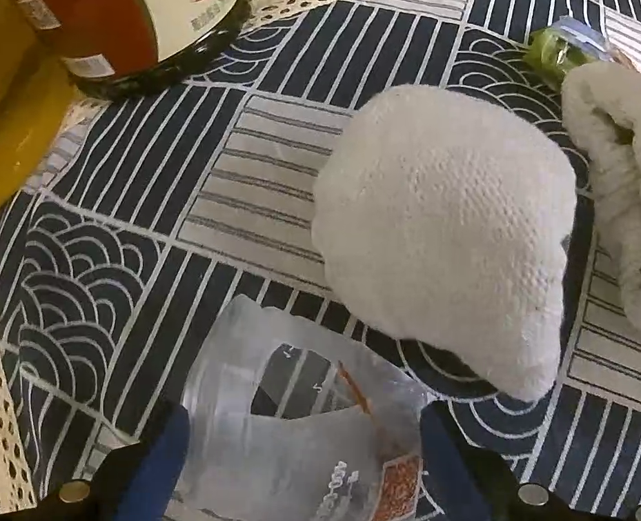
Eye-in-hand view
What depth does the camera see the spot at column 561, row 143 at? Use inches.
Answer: 6.1
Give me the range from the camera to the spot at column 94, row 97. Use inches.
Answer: 7.3
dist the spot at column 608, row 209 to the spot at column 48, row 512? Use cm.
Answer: 16.4
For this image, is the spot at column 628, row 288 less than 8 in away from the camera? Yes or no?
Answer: yes
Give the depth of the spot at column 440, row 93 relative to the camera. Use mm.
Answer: 103
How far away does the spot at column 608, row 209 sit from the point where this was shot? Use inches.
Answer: 4.3
